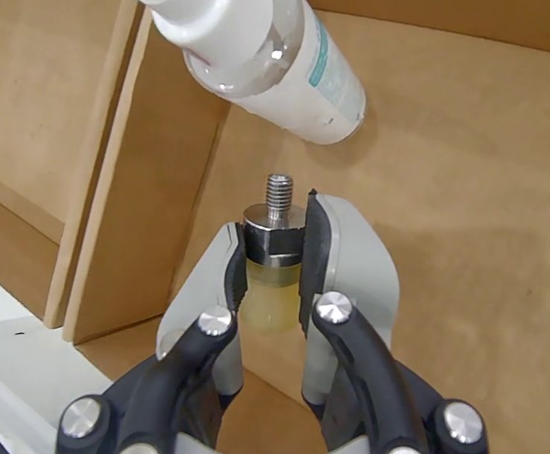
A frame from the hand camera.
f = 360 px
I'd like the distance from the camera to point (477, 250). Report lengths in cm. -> 15.8 centimetres
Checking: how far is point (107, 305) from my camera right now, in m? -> 0.197 metres
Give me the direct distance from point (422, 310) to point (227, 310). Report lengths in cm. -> 11.5 centimetres
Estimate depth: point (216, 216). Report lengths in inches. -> 8.6 inches
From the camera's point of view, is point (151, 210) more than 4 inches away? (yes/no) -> Yes
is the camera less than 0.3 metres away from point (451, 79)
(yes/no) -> Yes
